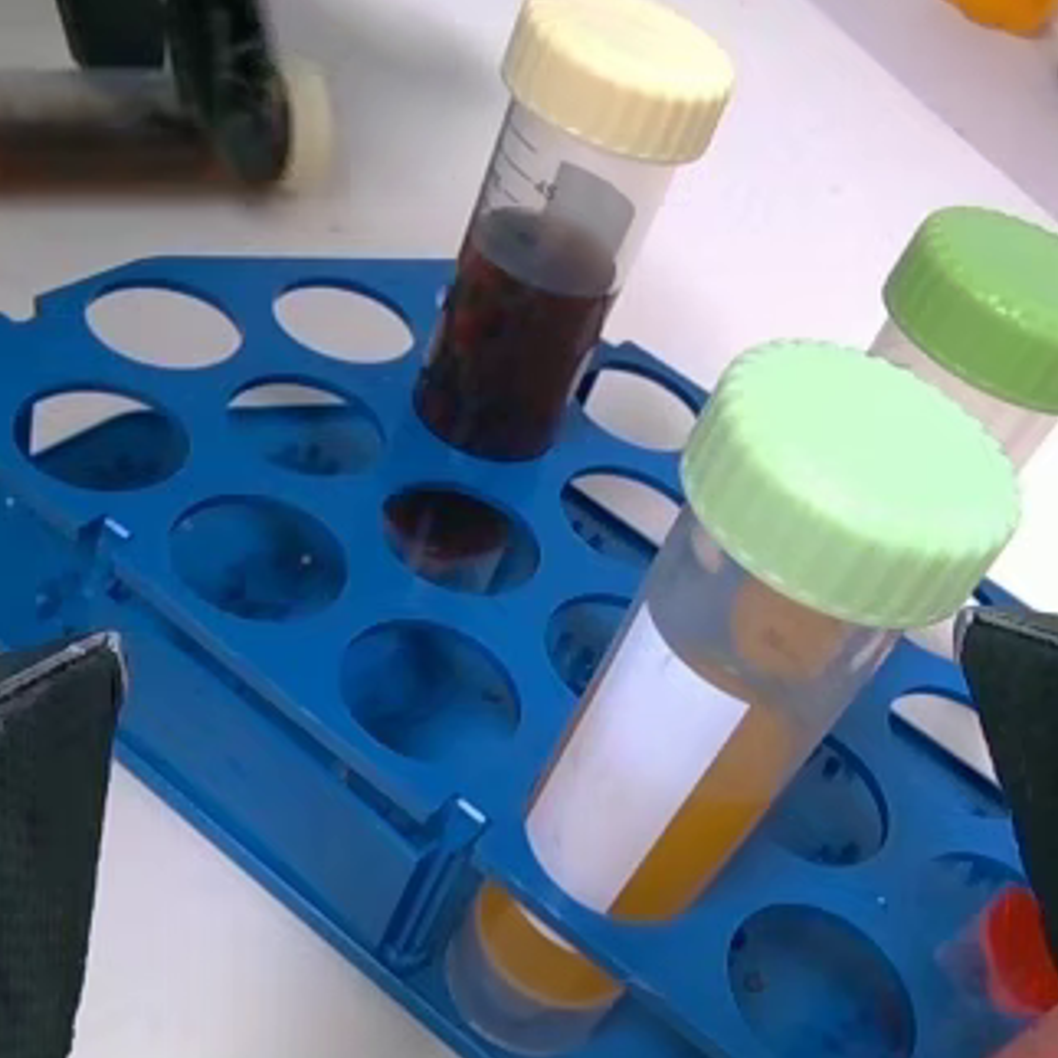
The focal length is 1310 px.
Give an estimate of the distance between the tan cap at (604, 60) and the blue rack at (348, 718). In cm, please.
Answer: That's roughly 9.9 centimeters.
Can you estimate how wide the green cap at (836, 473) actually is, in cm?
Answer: Somewhere near 3.1 centimeters.
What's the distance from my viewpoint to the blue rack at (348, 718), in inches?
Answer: About 7.5 inches.
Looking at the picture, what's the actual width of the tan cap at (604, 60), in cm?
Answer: 3.1 centimeters
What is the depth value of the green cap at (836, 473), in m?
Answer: 0.124 meters from the camera.
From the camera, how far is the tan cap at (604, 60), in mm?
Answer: That's 180 millimeters.
